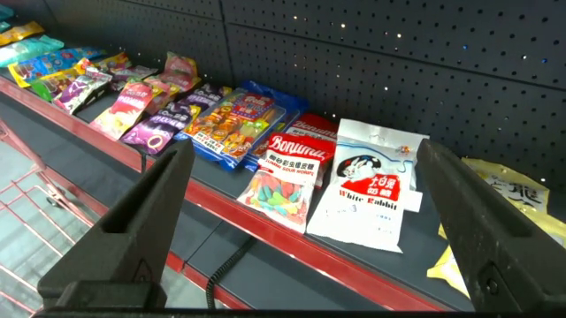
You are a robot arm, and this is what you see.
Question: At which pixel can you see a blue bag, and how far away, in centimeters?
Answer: 232,119, 61.3cm

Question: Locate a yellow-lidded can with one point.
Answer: I don't see the yellow-lidded can anywhere in the frame.

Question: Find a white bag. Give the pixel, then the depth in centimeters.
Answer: 371,182, 46.4cm

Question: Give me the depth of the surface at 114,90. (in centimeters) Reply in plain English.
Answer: Relative to the camera, the surface at 114,90 sits at a depth of 78.2cm.

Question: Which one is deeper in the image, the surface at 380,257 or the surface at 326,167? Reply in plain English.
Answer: Comparing the surface at 326,167 with the surface at 380,257, the object at greater depth is the surface at 326,167.

